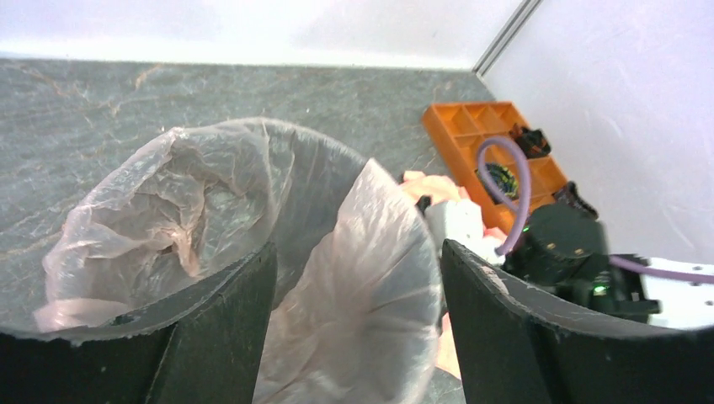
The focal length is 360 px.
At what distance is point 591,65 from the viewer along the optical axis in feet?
2.570

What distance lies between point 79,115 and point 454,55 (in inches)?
32.51

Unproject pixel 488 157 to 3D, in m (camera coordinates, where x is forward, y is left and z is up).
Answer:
(0.760, -0.264, 0.095)

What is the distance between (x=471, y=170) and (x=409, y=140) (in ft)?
0.463

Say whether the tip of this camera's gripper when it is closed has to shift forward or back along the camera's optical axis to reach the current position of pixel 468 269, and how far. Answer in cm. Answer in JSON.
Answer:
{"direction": "back", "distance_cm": 3.9}

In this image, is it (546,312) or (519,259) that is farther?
(519,259)

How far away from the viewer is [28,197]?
0.453 metres

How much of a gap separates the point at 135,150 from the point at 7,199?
0.154 m

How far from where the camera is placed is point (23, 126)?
49.6 cm

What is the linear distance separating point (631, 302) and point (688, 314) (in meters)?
0.039

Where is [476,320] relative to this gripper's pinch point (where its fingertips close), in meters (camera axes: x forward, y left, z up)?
(-0.045, -0.035, -0.015)

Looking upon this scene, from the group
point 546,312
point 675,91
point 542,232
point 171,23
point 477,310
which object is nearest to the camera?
point 546,312

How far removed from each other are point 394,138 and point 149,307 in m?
0.688

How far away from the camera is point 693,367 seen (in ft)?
0.132

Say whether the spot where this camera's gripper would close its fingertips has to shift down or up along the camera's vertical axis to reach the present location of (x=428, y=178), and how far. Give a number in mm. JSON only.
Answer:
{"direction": "up", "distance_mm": 65}

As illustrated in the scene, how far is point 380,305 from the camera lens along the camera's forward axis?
0.727ft

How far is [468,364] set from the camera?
0.367 ft

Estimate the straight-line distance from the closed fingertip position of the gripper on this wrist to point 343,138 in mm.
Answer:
563

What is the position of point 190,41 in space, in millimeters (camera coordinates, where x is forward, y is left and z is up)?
(653, 311, 293)

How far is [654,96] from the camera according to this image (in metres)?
0.695

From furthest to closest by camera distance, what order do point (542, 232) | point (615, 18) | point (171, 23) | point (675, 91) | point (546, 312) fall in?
point (615, 18), point (675, 91), point (171, 23), point (542, 232), point (546, 312)

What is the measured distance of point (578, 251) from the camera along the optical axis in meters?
0.289

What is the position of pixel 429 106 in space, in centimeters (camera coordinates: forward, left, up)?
(77.1, -14.2, 20.5)

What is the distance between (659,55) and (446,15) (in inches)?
16.76

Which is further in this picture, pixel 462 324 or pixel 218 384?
pixel 462 324

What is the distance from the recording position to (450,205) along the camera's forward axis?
0.295 metres

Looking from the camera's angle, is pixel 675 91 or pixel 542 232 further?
pixel 675 91
